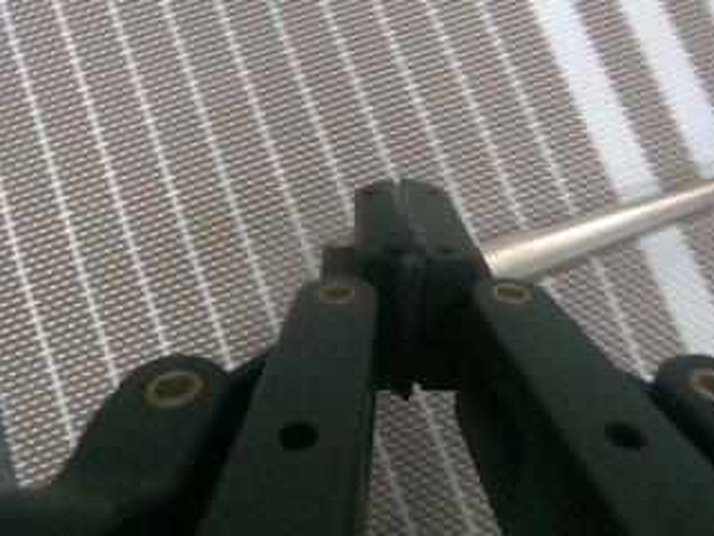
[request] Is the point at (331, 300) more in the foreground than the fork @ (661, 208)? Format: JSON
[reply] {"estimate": true}
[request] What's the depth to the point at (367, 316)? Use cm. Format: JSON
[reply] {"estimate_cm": 7.4}
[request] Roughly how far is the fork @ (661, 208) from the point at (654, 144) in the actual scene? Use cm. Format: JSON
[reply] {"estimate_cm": 1.7}
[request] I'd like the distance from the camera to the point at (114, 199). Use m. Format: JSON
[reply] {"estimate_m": 0.112}
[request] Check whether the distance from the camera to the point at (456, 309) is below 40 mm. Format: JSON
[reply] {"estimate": false}
